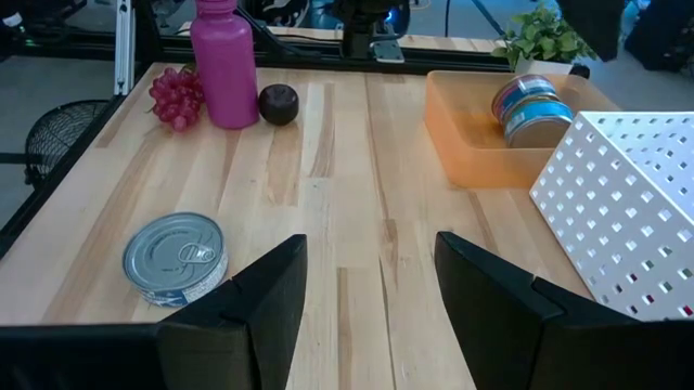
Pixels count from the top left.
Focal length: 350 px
The spot occupied by the bottle seen at [220, 30] is where the dark red round fruit seen at [278, 99] needs to end up; what move in the camera's left/right, up/down and forward/back directions gets it there?
5.3cm left, 6.1cm up, 7.3cm back

Does the dark red round fruit seen at [278, 99] have a width smaller than 2.3cm?
nope

